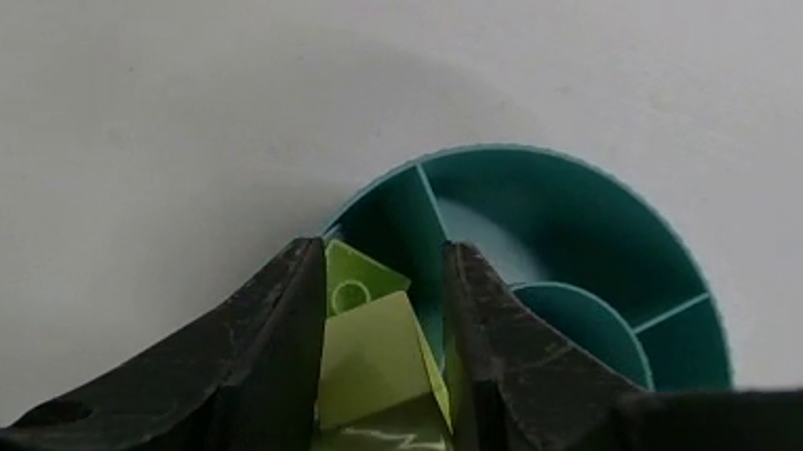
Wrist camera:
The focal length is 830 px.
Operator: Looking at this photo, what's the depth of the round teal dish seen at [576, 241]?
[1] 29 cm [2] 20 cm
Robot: 1
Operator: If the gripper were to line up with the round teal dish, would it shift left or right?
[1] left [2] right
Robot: 2
